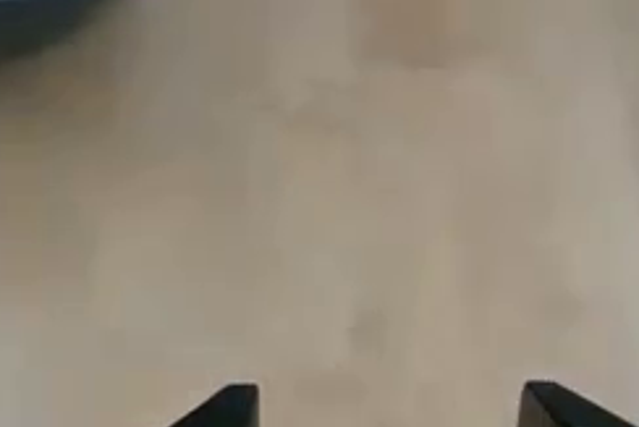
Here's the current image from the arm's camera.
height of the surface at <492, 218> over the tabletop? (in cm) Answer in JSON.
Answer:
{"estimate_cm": 0.0}
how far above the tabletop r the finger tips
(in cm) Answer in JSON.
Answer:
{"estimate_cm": 17.9}
